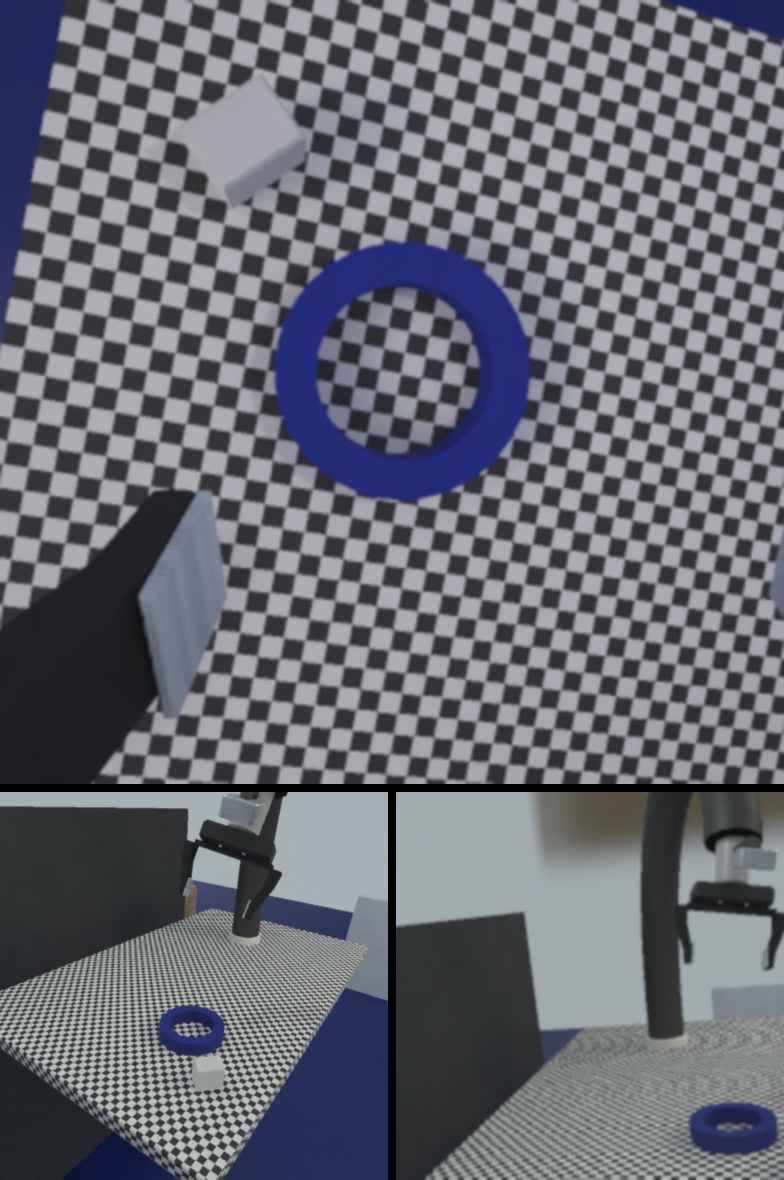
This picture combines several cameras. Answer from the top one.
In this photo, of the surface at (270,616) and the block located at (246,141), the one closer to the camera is the block located at (246,141).
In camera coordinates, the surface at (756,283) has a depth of 357mm.
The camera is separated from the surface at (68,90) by 312mm.
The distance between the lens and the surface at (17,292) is 314mm.
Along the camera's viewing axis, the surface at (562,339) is 345mm out.
